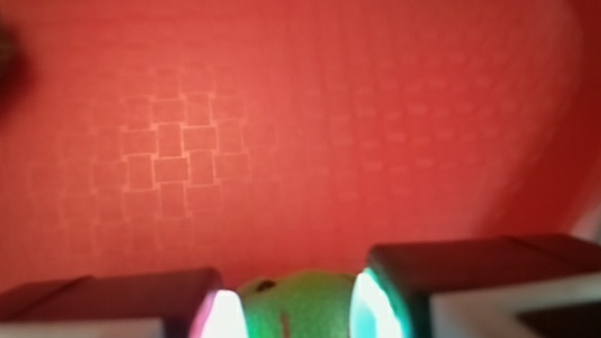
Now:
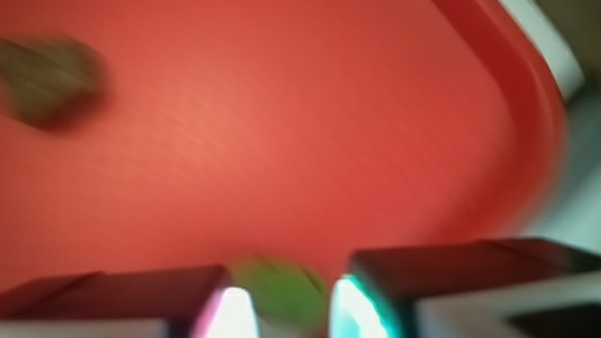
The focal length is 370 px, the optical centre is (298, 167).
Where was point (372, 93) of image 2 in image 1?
[407, 11]
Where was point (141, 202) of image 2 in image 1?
[106, 206]
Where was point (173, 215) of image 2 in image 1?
[155, 218]
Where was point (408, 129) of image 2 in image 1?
[463, 53]
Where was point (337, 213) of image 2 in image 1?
[389, 180]
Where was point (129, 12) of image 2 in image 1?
out of view
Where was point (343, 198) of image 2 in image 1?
[394, 157]
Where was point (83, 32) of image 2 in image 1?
out of view
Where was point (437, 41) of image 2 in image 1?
out of view
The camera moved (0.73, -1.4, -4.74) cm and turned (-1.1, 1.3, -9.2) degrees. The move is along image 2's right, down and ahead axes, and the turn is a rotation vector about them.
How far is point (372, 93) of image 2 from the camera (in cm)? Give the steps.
In image 1: (407, 11)
Lens distortion: small
Without the rotation = (407, 11) rotated by (1.1, -1.3, 9.2) degrees = (423, 23)
Disparity in y = 23 − 93 = -70 px
Pixels from centre = 23 − 167 = -144 px
Depth = (focal length × move down − pixels from centre × move ahead) / disparity = (370 × (-1.4) − (-144) × (-4.74)) / (-70) = (-518 − 682.56) / (-70) = -1200.56 / (-70) = 17.2 cm
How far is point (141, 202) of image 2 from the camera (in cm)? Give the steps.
In image 1: (106, 206)
Lens distortion: small
Without the rotation = (106, 206) rotated by (1.1, -1.3, 9.2) degrees = (92, 167)
Disparity in x = 92 − 141 = -49 px
Pixels from centre = 92 − 298 = -206 px
Depth = (focal length × move right − pixels from centre × move ahead) / disparity = (370 × 0.73 − (-206) × (-4.74)) / (-49) = (270.1 − 976.44) / (-49) = -706.34 / (-49) = 14.4 cm
